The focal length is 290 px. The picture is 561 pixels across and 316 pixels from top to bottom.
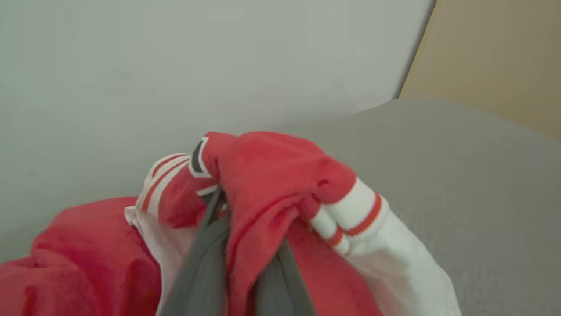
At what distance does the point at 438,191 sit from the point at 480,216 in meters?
0.044

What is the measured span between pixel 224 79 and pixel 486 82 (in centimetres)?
70.5

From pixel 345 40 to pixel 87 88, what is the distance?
59.9 cm

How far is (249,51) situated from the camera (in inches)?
22.29

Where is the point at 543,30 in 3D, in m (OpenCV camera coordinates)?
(0.613, -0.297, 0.709)

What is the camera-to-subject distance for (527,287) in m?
0.225

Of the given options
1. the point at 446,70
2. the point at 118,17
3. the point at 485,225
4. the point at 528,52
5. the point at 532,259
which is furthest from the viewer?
the point at 446,70

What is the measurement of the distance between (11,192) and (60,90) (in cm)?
18.5

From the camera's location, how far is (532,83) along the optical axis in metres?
0.752

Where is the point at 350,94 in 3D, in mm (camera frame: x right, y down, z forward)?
(204, -190, 886)

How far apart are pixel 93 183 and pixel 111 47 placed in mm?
244

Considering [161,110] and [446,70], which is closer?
[161,110]

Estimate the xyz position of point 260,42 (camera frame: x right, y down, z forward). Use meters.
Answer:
(-0.041, -0.231, 0.572)

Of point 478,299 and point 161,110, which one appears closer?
point 478,299

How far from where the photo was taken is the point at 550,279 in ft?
0.765

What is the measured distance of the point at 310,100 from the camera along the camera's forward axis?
30.62 inches

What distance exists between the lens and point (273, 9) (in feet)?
1.815

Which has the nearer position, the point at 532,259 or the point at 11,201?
the point at 532,259

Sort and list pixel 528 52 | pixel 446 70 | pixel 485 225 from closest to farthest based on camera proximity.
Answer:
pixel 485 225 → pixel 528 52 → pixel 446 70

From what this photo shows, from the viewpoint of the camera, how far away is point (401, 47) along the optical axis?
0.893m

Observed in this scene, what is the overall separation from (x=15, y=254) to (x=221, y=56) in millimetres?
439

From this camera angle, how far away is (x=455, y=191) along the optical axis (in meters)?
0.327

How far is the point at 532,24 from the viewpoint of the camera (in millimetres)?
720
